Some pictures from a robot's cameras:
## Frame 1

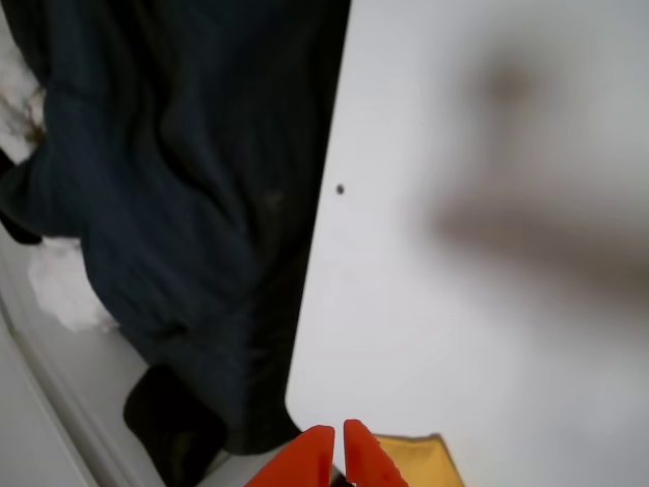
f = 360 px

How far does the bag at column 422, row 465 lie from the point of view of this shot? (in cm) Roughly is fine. 30
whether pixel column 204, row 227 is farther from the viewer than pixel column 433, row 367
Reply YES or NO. YES
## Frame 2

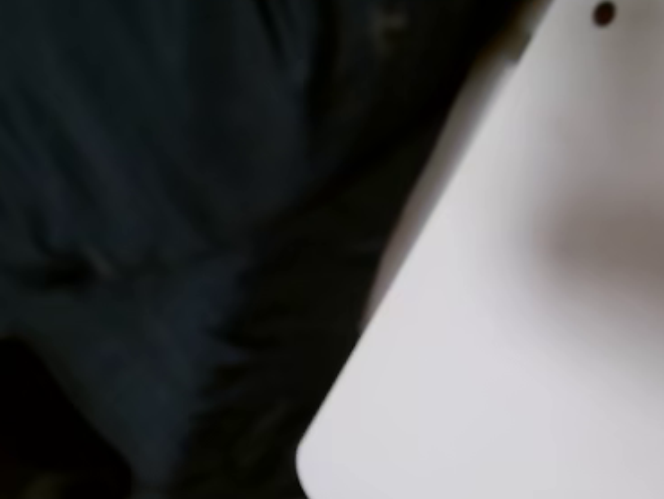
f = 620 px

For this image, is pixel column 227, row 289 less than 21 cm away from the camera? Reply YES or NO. NO
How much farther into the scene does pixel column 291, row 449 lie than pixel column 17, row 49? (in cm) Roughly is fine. 21
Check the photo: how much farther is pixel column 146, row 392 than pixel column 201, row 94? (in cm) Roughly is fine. 25
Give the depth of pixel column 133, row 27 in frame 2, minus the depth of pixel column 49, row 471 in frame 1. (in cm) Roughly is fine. -58
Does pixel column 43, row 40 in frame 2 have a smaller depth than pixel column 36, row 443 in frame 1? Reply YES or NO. YES
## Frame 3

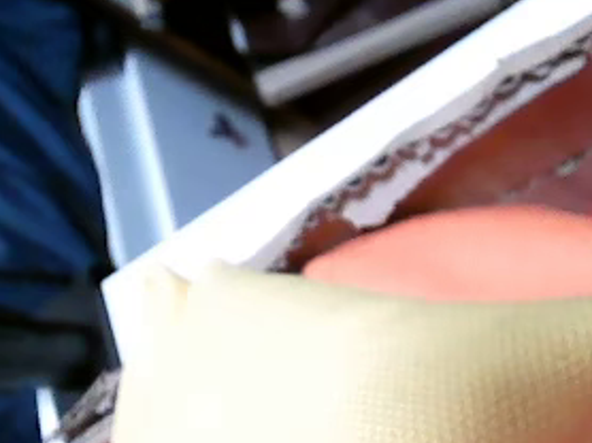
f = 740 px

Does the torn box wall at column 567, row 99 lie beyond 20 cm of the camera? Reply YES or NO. NO
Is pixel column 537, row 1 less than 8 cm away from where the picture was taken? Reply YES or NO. NO
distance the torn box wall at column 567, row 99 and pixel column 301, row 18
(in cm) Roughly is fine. 59
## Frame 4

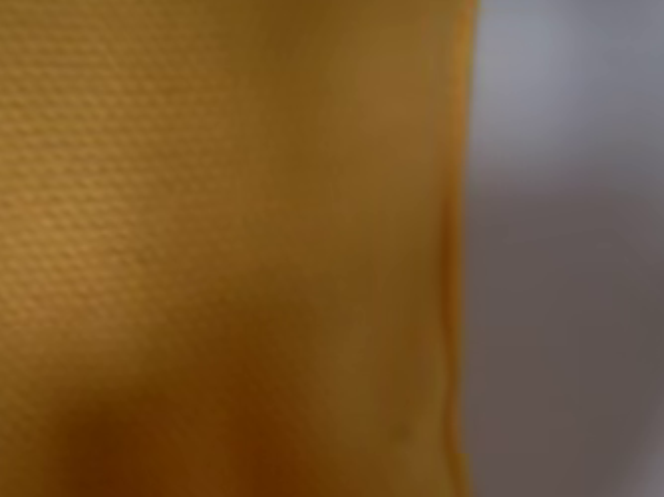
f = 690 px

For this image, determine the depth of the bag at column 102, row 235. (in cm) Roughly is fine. 8
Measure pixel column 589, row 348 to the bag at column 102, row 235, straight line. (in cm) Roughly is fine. 7
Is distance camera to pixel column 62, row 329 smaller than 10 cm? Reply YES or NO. YES
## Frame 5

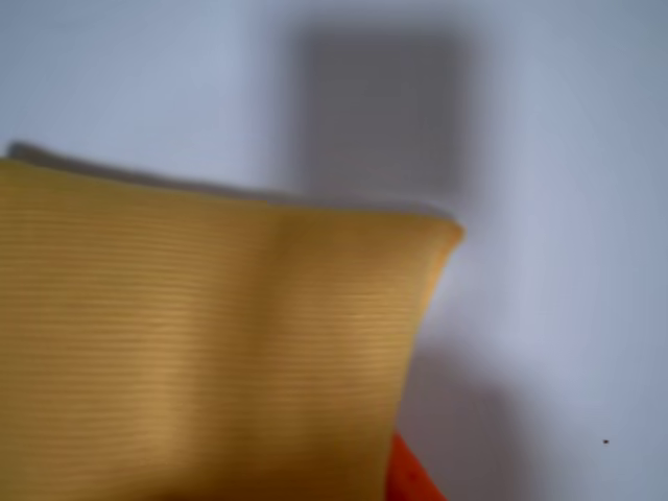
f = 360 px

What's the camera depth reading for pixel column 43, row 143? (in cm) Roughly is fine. 7
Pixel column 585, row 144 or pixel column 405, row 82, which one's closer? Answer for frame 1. pixel column 585, row 144
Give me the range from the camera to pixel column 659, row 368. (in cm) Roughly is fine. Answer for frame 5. 9
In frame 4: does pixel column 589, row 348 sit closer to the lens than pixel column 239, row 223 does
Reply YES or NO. NO
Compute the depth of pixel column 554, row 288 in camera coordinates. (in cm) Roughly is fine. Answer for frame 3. 12
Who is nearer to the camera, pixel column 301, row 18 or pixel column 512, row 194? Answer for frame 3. pixel column 512, row 194
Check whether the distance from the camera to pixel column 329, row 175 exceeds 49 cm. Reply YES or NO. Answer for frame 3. NO
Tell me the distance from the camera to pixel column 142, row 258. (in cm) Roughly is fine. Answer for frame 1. 52
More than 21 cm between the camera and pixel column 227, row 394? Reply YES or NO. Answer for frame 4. NO
